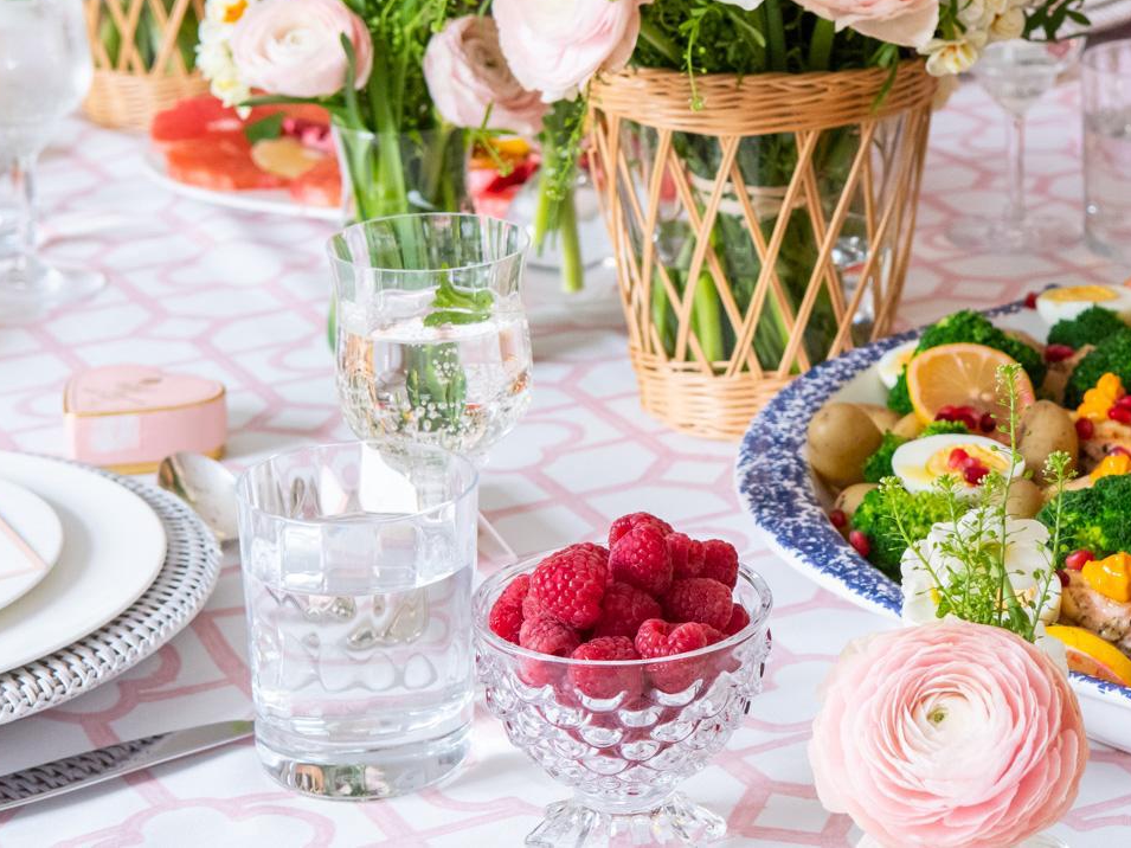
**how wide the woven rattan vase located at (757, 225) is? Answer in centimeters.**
Around 14.5 cm across.

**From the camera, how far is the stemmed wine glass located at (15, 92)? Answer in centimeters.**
Somewhere near 126.5 cm.

